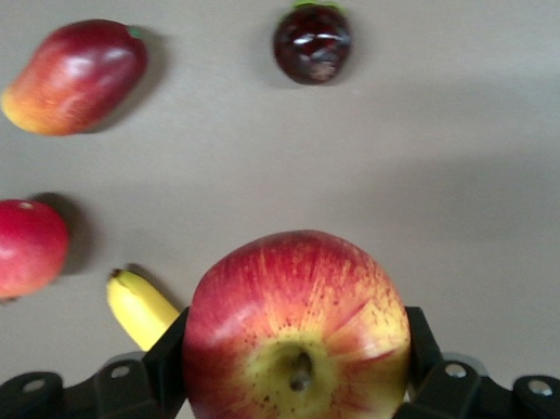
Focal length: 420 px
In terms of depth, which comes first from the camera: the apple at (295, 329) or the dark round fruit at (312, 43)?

the apple

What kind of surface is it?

It is a plain, smooth, light grey surface.

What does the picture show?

Several fruits lie on a pale surface, with a large red and yellow apple at a black gripper in front.

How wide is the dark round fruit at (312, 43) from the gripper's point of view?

~2.2 inches

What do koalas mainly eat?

Koalas mainly eat eucalyptus leaves.

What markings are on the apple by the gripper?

Yellow streaks and dark speckles

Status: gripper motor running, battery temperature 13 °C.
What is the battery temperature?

The battery temperature is 13 °C.

